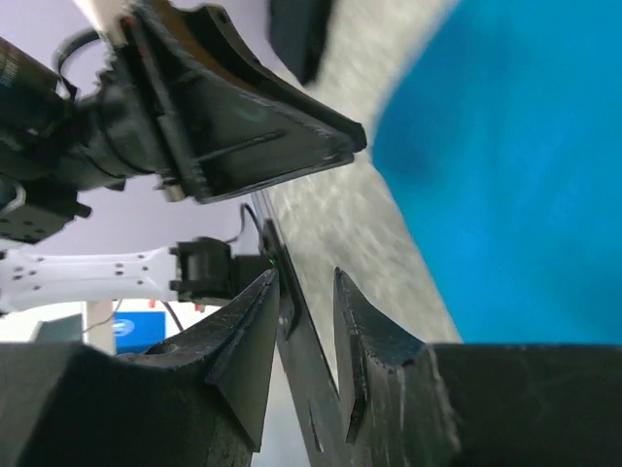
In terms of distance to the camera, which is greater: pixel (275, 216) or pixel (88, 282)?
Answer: pixel (275, 216)
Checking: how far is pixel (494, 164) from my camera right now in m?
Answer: 0.192
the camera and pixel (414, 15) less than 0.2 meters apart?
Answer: nope
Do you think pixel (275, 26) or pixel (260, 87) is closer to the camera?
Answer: pixel (260, 87)
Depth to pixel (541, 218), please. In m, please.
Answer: 0.174
